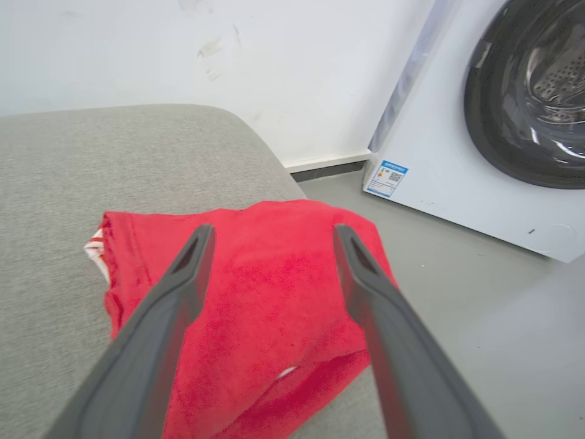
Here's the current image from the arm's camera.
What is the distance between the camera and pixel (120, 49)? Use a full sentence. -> The z-distance from the camera to pixel (120, 49) is 442 mm.
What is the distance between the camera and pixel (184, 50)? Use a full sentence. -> The z-distance from the camera to pixel (184, 50) is 489 mm.
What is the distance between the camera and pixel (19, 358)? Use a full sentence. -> The z-distance from the camera to pixel (19, 358) is 151 mm.
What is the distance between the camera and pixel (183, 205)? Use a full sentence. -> The z-distance from the camera to pixel (183, 205) is 261 mm.
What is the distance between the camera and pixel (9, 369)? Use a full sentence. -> The z-distance from the camera to pixel (9, 369) is 146 mm.
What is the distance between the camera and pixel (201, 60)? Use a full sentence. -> The z-distance from the camera to pixel (201, 60) is 511 mm.
